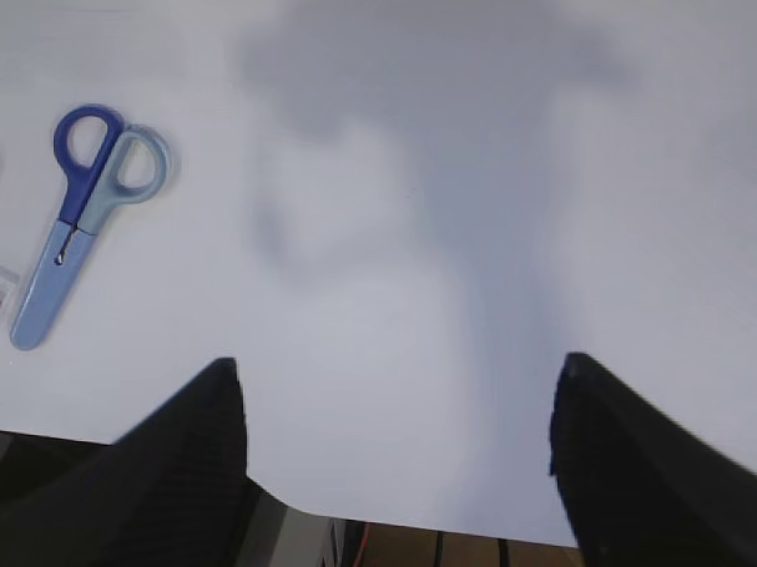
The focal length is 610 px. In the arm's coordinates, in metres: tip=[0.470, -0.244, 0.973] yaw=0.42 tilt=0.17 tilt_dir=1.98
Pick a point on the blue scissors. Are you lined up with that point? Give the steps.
Blue scissors: at (81, 212)
Where the gripper would land: (387, 204)
Offset right in the picture ≈ -0.142 m
Offset up in the picture ≈ -0.002 m
Picture right, in the arm's axes = (cos(yaw), sin(yaw)) = (cos(0.42), sin(0.42)) = (0.913, 0.408)
Picture up, in the arm's axes = (-sin(yaw), cos(yaw)) = (-0.408, 0.913)
Move = offset right · picture right + offset up · picture up = -0.142 · (0.913, 0.408) + (-0.002) · (-0.408, 0.913) = (-0.129, -0.060) m
Target = tip + move = (0.470, -0.244) + (-0.129, -0.060) = (0.341, -0.304) m
Distance to move = √((-0.129)² + (-0.060)²) = 0.142 m
Lined up (within 0.02 m)? 0.142 ≥ 0.02, so no
